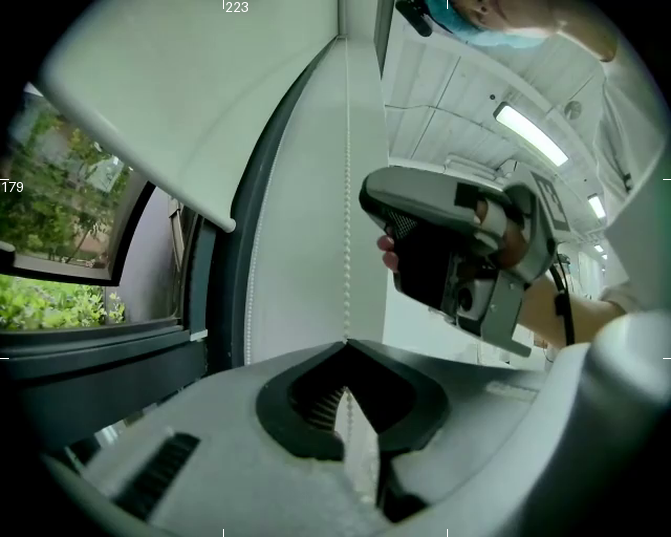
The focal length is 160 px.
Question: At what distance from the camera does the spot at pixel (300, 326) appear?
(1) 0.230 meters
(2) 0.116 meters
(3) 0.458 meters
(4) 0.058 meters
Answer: 1

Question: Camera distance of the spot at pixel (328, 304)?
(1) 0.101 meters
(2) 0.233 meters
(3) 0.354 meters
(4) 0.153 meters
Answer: 2

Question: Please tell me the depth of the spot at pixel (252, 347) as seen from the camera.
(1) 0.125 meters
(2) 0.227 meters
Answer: 2

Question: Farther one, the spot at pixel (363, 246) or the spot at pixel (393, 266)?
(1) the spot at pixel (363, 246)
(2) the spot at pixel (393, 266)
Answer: 1

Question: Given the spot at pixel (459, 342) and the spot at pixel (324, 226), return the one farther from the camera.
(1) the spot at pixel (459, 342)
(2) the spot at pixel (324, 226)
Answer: 1

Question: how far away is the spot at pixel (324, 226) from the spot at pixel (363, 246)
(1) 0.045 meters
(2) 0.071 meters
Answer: 2

